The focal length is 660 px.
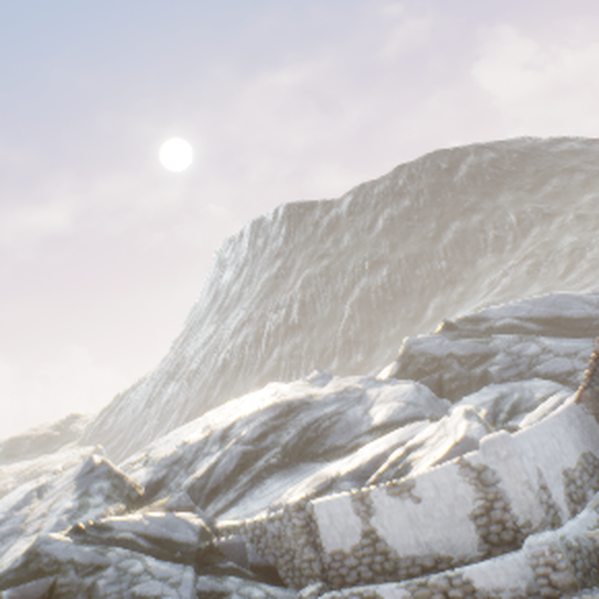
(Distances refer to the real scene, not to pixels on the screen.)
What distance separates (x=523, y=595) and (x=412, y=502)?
10.4ft

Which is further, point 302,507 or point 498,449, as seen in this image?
point 302,507

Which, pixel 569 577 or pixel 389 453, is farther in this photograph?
pixel 389 453

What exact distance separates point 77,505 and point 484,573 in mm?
14660

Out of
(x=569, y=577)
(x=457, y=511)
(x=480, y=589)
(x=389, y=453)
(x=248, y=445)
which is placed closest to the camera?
(x=569, y=577)

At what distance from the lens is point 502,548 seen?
1675 centimetres

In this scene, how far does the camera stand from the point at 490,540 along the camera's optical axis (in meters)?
16.9

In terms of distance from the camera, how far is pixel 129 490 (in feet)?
93.9

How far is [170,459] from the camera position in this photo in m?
32.0

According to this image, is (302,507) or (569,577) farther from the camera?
(302,507)

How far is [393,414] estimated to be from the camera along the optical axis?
102 ft

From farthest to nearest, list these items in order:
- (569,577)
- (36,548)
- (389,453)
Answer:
(389,453)
(36,548)
(569,577)

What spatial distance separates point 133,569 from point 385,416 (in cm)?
1480

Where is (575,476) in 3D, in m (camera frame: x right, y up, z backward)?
(6.96, -4.30, -18.30)

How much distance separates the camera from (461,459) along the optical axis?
17093mm

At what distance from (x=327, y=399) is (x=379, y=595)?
16582 millimetres

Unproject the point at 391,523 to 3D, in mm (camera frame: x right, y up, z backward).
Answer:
(2260, -5482, -18189)

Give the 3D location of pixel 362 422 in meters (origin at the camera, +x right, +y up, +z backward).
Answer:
(2.73, -5.25, -31.36)

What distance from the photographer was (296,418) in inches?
1271

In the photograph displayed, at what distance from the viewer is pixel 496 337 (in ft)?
128

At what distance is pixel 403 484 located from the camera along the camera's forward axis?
58.9 feet

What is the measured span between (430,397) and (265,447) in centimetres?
849

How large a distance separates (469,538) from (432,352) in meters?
22.5
